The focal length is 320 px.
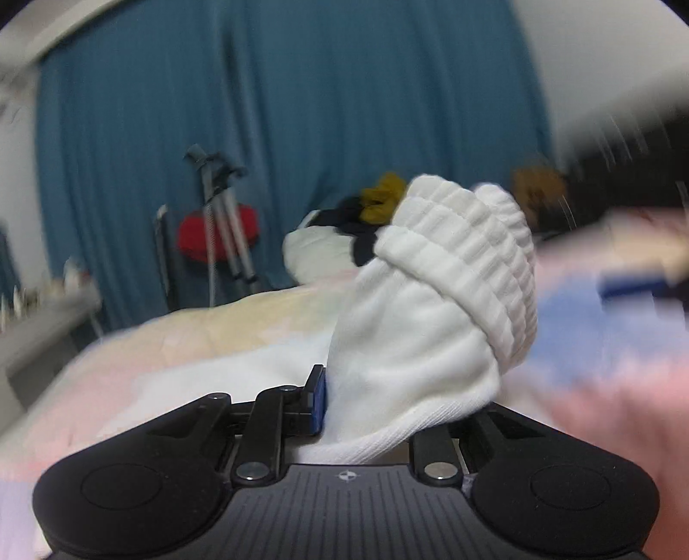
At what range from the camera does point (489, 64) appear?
1.380 m

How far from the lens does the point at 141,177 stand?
4.709 ft

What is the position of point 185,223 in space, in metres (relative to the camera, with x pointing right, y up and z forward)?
(-0.852, 0.394, 1.508)

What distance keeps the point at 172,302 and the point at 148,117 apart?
1.086 metres

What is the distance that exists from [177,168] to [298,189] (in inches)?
27.30

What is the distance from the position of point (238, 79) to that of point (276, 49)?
0.898 ft

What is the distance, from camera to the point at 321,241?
1.328 metres

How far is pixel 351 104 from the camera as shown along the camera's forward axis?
148.7cm

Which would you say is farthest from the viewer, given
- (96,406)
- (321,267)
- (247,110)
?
(247,110)

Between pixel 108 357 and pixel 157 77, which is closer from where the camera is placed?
pixel 108 357

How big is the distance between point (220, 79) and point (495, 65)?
1594mm

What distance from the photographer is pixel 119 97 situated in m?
1.281

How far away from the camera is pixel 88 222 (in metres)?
1.442

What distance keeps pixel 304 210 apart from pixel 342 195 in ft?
0.718

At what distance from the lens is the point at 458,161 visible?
1596 mm

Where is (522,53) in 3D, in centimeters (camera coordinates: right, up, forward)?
(110.7, 153.6, 133.5)

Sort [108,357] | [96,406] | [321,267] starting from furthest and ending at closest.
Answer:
[321,267]
[108,357]
[96,406]

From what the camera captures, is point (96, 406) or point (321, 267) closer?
point (96, 406)

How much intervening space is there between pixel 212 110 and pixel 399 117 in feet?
3.349

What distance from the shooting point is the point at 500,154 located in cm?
157.2

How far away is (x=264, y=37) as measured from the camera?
131.7 centimetres

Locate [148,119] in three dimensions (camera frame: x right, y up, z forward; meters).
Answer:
(-1.130, 1.018, 1.351)
